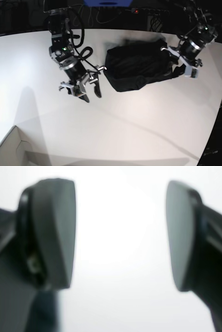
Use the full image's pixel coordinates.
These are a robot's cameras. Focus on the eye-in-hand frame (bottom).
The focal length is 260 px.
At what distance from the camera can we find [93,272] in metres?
0.23

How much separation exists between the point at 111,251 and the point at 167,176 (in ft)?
0.37

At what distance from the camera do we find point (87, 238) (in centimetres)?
24.6

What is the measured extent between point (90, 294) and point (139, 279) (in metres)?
0.04

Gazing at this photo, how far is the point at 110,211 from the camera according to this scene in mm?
260

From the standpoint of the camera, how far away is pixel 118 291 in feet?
0.73

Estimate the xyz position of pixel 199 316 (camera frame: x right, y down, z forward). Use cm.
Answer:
(7.1, 5.3, 21.5)

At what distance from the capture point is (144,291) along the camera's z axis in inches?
8.82

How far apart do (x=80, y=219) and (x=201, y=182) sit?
0.14 meters

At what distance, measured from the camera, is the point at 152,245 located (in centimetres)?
24.3

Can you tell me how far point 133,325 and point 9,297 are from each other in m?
0.15

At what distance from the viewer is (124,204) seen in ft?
0.86

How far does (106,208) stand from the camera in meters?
0.26

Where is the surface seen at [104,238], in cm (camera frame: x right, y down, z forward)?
(-0.6, -1.0, 24.5)

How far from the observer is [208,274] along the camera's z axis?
0.08 m

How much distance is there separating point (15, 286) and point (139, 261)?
0.16m

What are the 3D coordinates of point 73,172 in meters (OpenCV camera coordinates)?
(-0.041, -0.085, 0.283)
